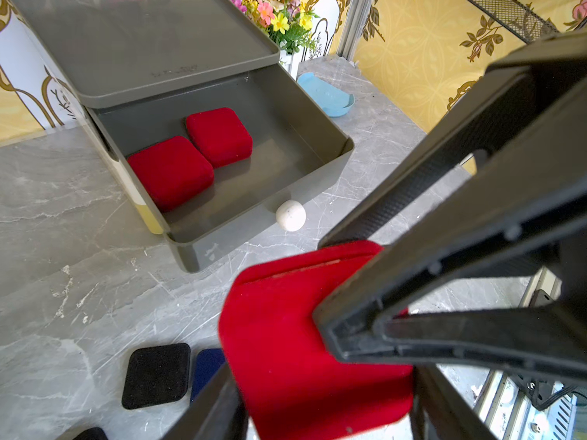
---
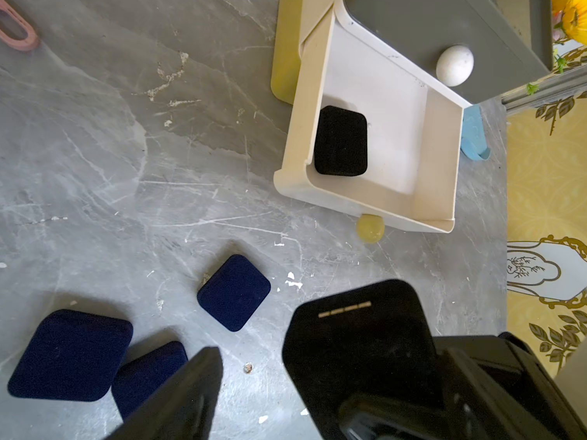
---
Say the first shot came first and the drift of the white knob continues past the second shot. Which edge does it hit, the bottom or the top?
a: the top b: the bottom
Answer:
a: the top
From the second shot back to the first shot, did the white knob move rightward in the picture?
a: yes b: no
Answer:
b: no
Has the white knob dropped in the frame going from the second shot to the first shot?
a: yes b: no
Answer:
a: yes
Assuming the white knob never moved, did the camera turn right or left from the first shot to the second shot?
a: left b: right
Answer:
a: left
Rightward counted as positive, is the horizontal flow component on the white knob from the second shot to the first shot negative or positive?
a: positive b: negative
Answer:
b: negative
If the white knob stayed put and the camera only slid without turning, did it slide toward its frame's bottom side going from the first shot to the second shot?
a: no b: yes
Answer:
b: yes
